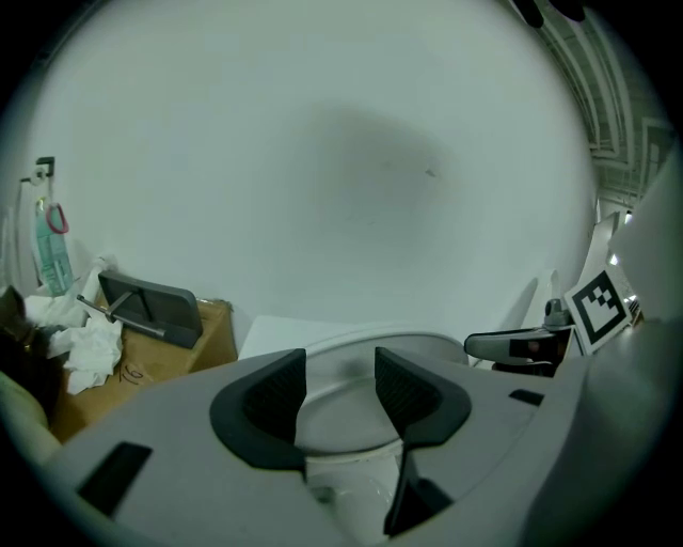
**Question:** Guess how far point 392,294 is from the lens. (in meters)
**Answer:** Roughly 0.409 m.

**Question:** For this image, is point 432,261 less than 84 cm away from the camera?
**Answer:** yes

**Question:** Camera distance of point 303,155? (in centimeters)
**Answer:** It's roughly 27.3 cm from the lens.

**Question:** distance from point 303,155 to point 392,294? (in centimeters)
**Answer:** They're about 38.0 cm apart.

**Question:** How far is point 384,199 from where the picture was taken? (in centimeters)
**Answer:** About 32.2 cm from the camera.

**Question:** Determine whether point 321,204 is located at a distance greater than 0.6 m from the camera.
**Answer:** no

